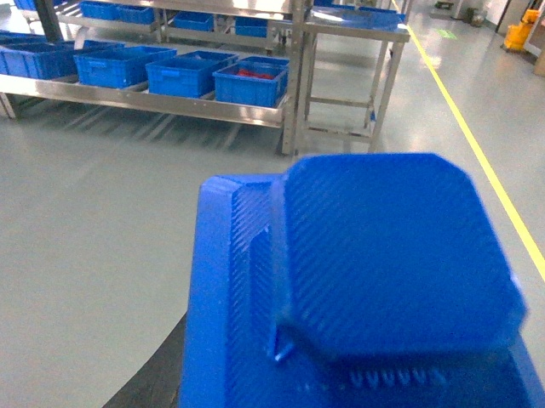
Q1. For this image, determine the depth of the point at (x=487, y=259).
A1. 58 millimetres

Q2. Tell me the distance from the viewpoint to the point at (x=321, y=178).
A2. 64 millimetres

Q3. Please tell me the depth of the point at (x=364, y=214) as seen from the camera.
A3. 62 millimetres

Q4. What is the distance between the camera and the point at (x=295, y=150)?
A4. 2246 millimetres

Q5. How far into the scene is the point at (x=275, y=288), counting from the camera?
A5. 55 millimetres

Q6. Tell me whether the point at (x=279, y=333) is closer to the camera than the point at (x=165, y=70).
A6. Yes

